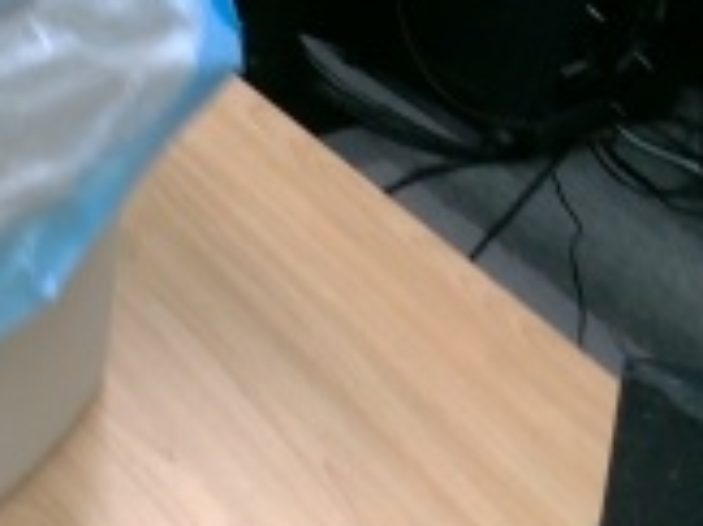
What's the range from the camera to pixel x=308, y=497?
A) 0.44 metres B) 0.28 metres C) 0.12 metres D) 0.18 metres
A
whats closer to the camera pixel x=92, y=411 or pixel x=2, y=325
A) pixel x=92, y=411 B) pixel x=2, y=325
B
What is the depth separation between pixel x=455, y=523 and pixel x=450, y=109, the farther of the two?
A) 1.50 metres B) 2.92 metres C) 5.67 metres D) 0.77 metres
A
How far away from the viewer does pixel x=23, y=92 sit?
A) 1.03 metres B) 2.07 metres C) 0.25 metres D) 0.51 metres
C
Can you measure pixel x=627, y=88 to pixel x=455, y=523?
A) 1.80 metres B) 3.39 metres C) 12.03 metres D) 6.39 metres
A
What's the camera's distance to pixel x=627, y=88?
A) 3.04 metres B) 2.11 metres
B
